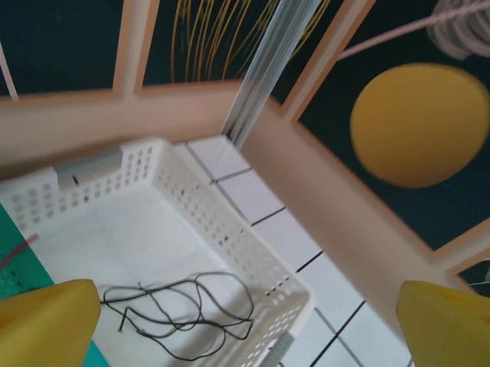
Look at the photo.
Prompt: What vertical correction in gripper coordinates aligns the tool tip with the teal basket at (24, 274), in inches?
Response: Down 3.6 inches.

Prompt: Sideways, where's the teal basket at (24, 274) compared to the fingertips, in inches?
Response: Left 6.7 inches.

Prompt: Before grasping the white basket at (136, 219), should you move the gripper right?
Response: No.

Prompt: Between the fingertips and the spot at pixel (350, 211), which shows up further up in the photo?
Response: The spot at pixel (350, 211).

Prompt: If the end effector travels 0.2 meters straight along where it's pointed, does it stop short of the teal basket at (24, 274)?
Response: No.

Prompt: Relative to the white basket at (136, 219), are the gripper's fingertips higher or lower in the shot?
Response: Lower.

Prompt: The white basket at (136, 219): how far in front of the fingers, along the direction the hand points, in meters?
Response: 0.276 meters.

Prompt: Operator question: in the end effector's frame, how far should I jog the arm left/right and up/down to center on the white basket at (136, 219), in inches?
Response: Left 5.8 inches, down 6.0 inches.

